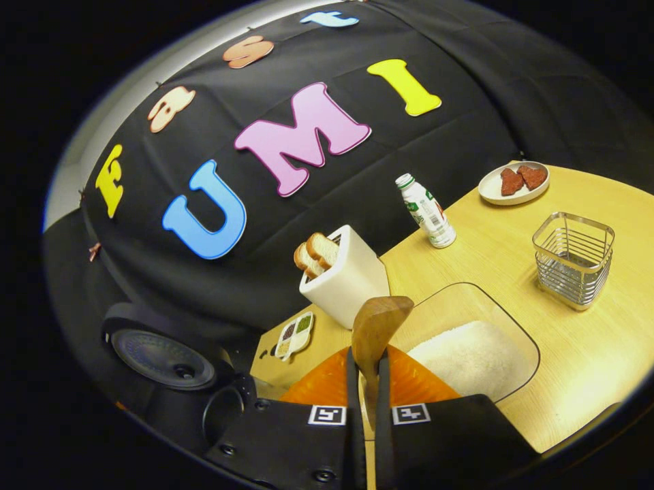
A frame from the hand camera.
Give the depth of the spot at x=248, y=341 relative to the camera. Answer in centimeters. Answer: Approximately 78.4 centimeters.
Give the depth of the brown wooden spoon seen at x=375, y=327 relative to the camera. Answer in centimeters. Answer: Approximately 10.7 centimeters.
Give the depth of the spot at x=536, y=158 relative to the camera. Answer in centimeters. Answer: Approximately 53.0 centimeters.
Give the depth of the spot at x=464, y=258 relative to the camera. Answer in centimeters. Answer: Approximately 38.6 centimeters.
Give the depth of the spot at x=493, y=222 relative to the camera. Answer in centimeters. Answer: Approximately 38.7 centimeters.
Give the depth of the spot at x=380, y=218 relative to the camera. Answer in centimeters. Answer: Approximately 71.3 centimeters.
